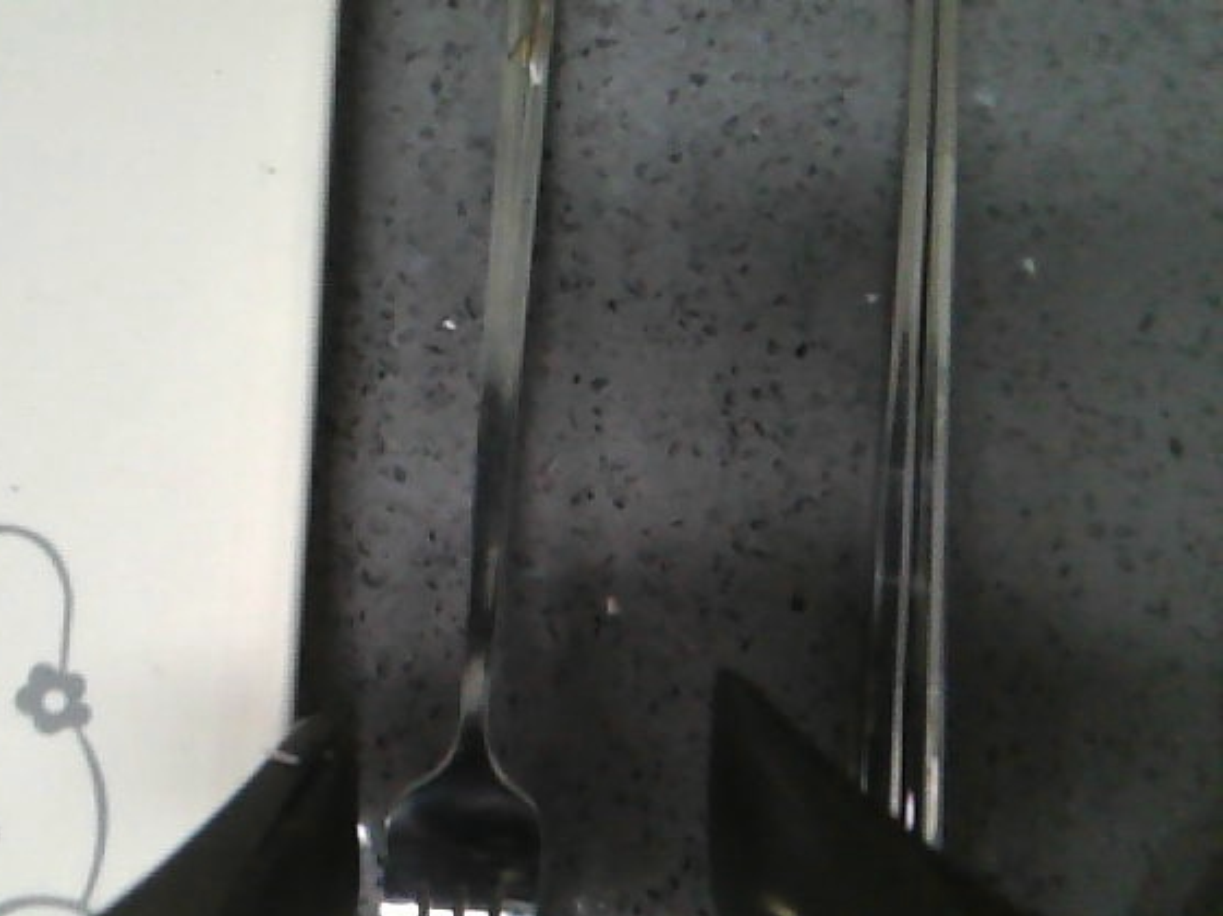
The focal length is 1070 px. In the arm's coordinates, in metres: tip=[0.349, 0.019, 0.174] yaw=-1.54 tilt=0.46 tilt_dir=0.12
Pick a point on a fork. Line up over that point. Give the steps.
Fork: at (461, 904)
Where the gripper would land: (559, 727)
Gap right in the picture ≈ -0.015 m
Gap up in the picture ≈ -0.025 m
Picture right, in the arm's axes = (cos(yaw), sin(yaw)) = (cos(-1.54), sin(-1.54)) = (0.031, -1.000)
Picture up, in the arm's axes = (-sin(yaw), cos(yaw)) = (1.000, 0.031)
Move = gap right × picture right + gap up × picture up = -0.015 × (0.031, -1.000) + (-0.025) × (1.000, 0.031) = (-0.025, 0.014) m
Goal = tip + move = (0.349, 0.019) + (-0.025, 0.014) = (0.324, 0.033) m
Length of the move = √((-0.025)² + 0.014²) = 0.029 m
Already lined up (within 0.02 m)? 0.029 ≥ 0.02, so no
